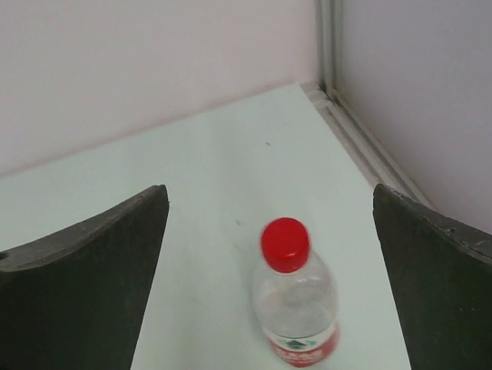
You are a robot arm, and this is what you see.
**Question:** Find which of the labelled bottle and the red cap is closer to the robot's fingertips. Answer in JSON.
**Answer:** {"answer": "red cap"}

